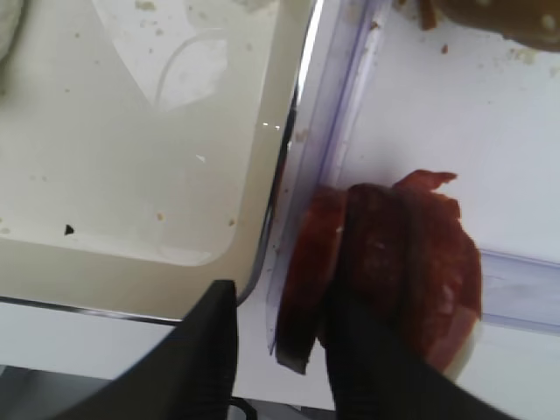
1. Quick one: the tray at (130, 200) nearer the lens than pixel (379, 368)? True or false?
false
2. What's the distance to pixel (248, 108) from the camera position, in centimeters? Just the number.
15.3
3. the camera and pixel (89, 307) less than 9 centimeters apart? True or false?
false
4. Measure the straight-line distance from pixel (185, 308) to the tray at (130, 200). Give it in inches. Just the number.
1.8
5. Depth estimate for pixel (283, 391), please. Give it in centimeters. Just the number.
21.1
